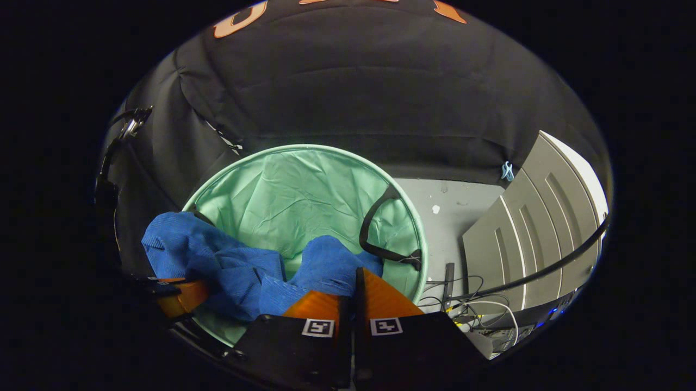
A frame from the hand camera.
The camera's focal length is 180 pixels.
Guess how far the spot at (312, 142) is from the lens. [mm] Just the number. 783
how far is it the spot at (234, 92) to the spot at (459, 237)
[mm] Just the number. 1323
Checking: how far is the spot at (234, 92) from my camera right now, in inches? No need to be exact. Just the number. 19
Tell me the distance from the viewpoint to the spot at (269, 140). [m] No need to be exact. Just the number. 0.76
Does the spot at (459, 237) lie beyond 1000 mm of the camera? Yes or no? no
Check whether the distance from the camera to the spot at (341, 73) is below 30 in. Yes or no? yes
